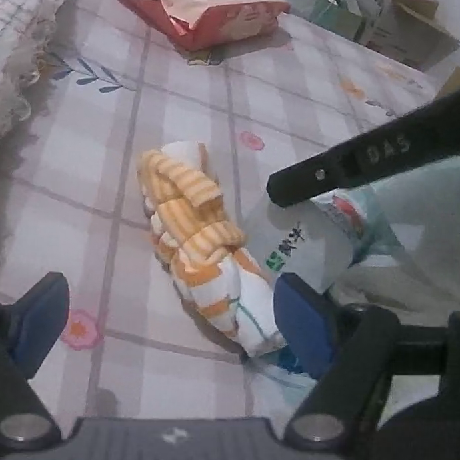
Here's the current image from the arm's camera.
Input: Is the towel at pixel 195,239 narrow enough to fit between gripper fingers that open to 0.03 meters? Answer yes or no.
Output: no
Input: In relation to the towel at pixel 195,239, is the brown cardboard box at pixel 399,31 right or left in the image?
Output: right
Input: Vertically in the image, from the brown cardboard box at pixel 399,31 to the towel at pixel 195,239: up or down?
Output: down
Input: Which way, closer to the camera or farther from it, must the towel at pixel 195,239 be carried to arrive at the brown cardboard box at pixel 399,31?
Output: farther
